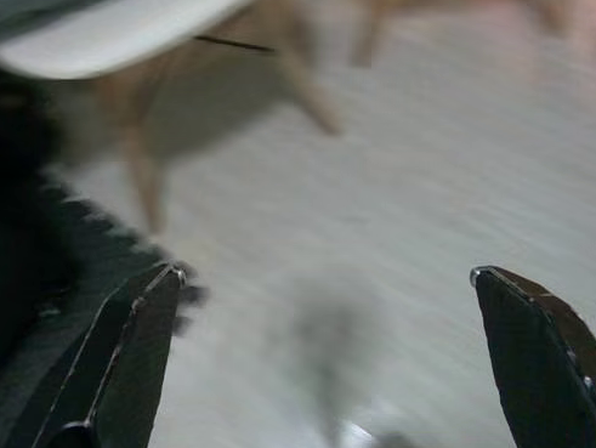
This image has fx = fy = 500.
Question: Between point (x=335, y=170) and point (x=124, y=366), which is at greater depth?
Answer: point (x=335, y=170)

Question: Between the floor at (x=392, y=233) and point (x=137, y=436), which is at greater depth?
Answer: the floor at (x=392, y=233)

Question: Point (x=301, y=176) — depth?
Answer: 89.0 centimeters

